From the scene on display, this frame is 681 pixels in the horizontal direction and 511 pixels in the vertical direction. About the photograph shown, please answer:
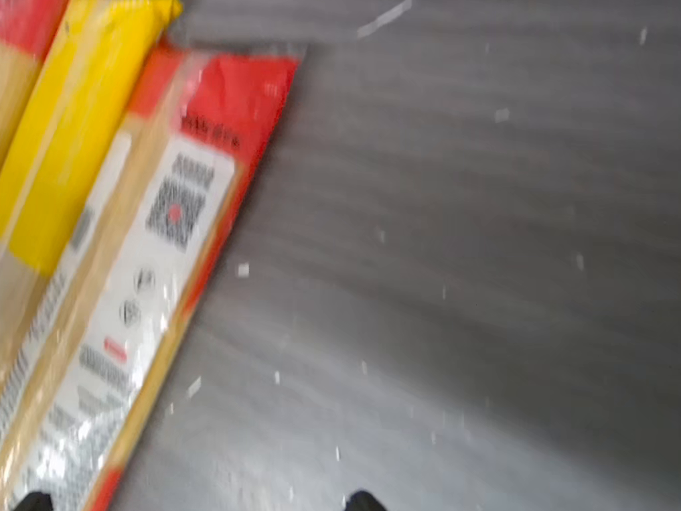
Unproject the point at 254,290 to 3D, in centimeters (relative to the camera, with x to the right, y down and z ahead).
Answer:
(-4.0, 1.5, 20.1)

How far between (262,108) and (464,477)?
0.486ft

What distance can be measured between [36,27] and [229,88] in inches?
5.75

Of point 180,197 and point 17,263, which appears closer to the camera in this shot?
point 180,197

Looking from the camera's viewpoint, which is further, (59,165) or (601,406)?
(59,165)

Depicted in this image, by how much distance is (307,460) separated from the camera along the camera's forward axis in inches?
7.35

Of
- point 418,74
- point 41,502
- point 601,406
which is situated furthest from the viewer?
point 418,74

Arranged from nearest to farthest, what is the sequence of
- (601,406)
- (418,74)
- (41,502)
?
(41,502) → (601,406) → (418,74)

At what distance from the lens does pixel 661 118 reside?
0.18 meters

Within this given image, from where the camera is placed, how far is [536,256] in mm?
179

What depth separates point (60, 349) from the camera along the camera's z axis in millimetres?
183

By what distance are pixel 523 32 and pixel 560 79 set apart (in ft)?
0.07

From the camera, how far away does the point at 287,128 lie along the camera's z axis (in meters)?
0.21

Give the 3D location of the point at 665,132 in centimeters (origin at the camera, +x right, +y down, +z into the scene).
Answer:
(9.5, -3.6, 17.6)

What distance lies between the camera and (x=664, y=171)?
0.17m

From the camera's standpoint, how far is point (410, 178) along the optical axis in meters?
0.19

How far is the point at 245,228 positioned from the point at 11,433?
0.15 m

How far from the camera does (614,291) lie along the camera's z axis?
0.568 feet

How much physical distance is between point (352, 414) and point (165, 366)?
0.08 meters

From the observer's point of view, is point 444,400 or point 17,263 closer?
point 444,400

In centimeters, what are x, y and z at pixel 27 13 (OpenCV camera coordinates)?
(-18.1, -13.5, 22.3)

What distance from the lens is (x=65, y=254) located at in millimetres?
194

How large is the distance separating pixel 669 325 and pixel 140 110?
204 millimetres
